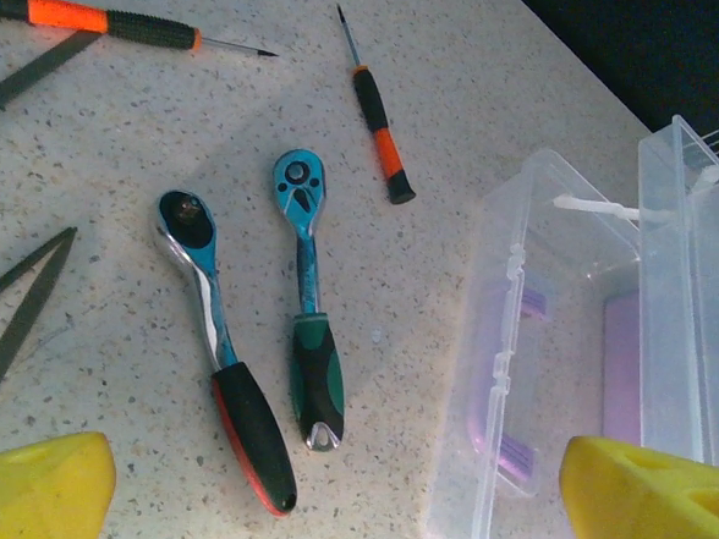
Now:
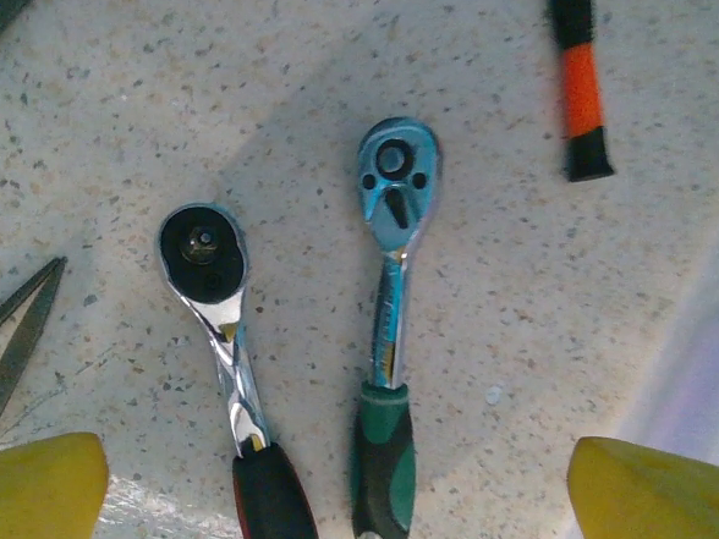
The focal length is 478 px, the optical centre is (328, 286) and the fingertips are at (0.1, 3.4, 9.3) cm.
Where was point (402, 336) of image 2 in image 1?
[318, 278]
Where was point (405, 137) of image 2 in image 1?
[303, 159]
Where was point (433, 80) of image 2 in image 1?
[306, 142]
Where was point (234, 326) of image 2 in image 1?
[210, 269]
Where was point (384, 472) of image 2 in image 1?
[321, 369]
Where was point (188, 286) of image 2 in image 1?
[180, 236]
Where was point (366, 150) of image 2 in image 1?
[279, 168]
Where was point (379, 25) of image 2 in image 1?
[272, 109]
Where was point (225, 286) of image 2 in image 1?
[203, 240]
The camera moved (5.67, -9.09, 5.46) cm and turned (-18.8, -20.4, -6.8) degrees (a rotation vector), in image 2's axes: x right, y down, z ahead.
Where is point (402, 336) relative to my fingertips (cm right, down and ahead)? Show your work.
Same point in image 1: (318, 278)
Lens distortion: small
With the camera's turn undone = (318, 278) rotated by (18.8, 20.4, 6.8) degrees = (512, 117)
Parallax in y = 117 − 336 = -219 px
Pixels from centre = 117 − 286 = -169 px
Depth = (focal length × move down − pixels from centre × move ahead) ÷ parallax = (478 × (-9.09) − (-169) × 5.46) ÷ (-219) = (-4345.02 − (-922.74)) ÷ (-219) = -3422.28 ÷ (-219) = 15.6 cm
Right of the camera = (x − centre x) × depth ÷ focal length = (402 − 328) × 15.6 ÷ 478 = 2.4 cm
Down from the camera = (y − centre y) × depth ÷ focal length = (336 − 286) × 15.6 ÷ 478 = 1.6 cm
From the fingertips = (right, down, depth) − fingertips = (2.4, 1.6, 15.6) − (0.1, 3.4, 9.3) = (2.3, -1.8, 6.3) cm
Between the fingers? no
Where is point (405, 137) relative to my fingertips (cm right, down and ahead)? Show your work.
Same point in image 1: (303, 159)
Lens distortion: small
With the camera's turn undone = (303, 159) rotated by (18.8, 20.4, 6.8) degrees = (520, -39)
Parallax in y = -39 − 137 = -176 px
Pixels from centre = -39 − 286 = -325 px
Depth = (focal length × move down − pixels from centre × move ahead) ÷ parallax = (478 × (-9.09) − (-325) × 5.46) ÷ (-176) = (-4345.02 − (-1774.5)) ÷ (-176) = -2570.52 ÷ (-176) = 14.6 cm
Right of the camera = (x − centre x) × depth ÷ focal length = (405 − 328) × 14.6 ÷ 478 = 2.4 cm
Down from the camera = (y − centre y) × depth ÷ focal length = (137 − 286) × 14.6 ÷ 478 = -4.6 cm
From the fingertips = (right, down, depth) − fingertips = (2.4, -4.6, 14.6) − (0.1, 3.4, 9.3) = (2.3, -8.0, 5.3) cm
Between the fingers? no
